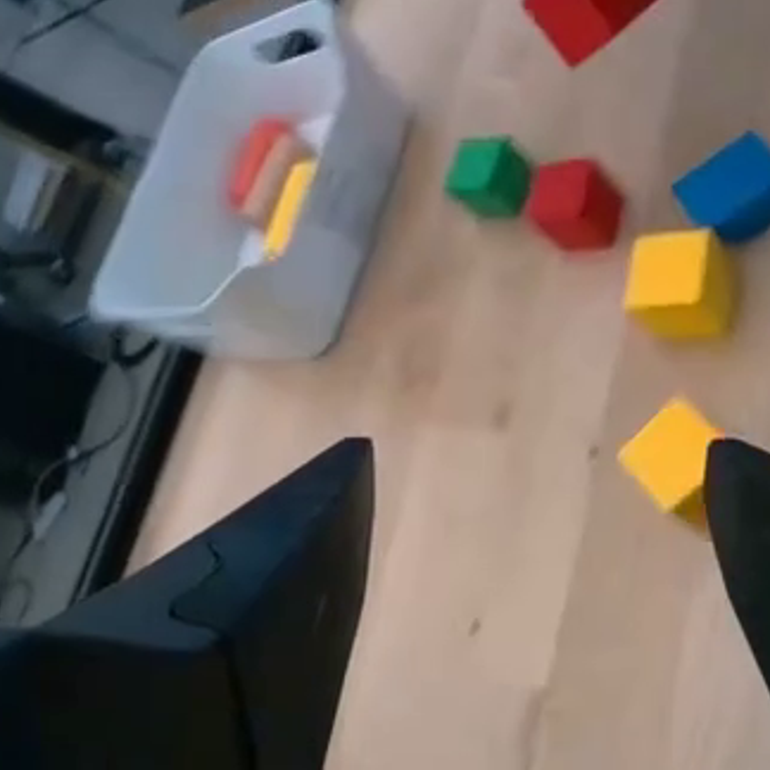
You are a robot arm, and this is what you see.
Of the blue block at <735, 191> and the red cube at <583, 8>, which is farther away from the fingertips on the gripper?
The blue block
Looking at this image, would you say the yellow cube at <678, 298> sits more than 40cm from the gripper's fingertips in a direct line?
No
